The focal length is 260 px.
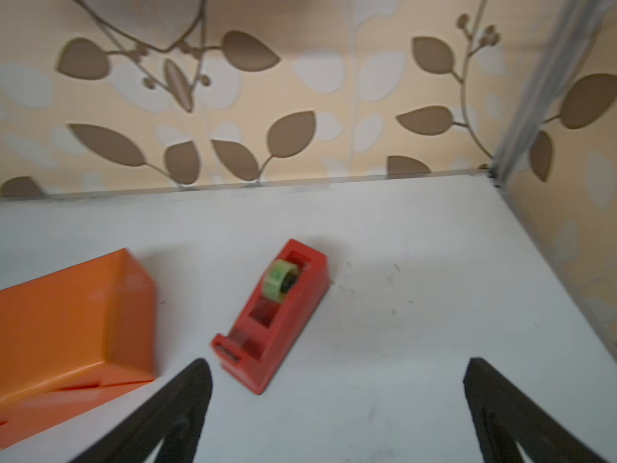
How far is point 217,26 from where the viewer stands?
382mm

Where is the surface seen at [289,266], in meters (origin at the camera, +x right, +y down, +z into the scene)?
(-0.020, 0.037, 0.303)

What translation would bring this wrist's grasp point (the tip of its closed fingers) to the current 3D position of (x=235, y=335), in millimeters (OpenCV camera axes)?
(-87, 57, 200)

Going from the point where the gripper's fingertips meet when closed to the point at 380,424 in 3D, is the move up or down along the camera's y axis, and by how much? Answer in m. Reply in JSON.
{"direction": "down", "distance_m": 0.135}

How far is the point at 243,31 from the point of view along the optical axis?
0.383m

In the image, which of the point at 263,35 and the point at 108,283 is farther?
the point at 263,35

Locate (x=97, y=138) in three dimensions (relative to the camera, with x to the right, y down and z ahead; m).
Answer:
(-0.378, -0.159, 0.517)

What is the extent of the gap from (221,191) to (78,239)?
23.7 cm

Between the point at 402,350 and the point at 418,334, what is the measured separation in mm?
30

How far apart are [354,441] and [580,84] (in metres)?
0.521

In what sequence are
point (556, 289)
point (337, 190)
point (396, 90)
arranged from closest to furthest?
point (556, 289) → point (396, 90) → point (337, 190)

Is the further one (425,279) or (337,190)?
(337,190)

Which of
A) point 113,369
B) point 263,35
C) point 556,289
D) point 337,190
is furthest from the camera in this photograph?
point 337,190

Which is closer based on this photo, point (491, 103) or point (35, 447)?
point (35, 447)

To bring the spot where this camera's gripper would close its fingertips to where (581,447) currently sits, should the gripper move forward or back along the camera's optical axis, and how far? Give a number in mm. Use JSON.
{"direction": "back", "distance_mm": 44}

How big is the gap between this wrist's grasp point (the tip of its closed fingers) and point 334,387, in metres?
0.224

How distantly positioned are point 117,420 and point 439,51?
2.011 ft

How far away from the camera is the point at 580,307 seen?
0.299m

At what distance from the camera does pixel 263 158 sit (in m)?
0.526

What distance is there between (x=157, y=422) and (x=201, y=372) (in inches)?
0.85

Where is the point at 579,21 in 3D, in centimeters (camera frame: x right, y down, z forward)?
(37.8, -27.6, 31.1)

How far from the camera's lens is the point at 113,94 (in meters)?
0.459

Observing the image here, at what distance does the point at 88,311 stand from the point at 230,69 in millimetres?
355

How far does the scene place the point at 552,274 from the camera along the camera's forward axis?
33.1cm

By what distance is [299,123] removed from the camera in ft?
1.554

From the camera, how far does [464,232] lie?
0.395 metres

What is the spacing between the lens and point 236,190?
533 millimetres
